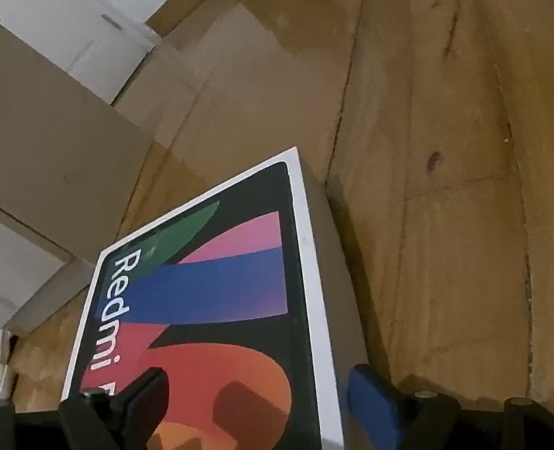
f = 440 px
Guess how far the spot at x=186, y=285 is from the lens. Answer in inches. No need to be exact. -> 8
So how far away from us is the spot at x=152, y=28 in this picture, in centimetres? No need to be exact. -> 169
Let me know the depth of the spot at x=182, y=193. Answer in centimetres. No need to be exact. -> 48
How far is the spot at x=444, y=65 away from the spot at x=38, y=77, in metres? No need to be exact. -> 0.57
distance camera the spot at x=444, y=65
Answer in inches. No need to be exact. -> 11
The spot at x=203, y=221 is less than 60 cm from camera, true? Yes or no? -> yes
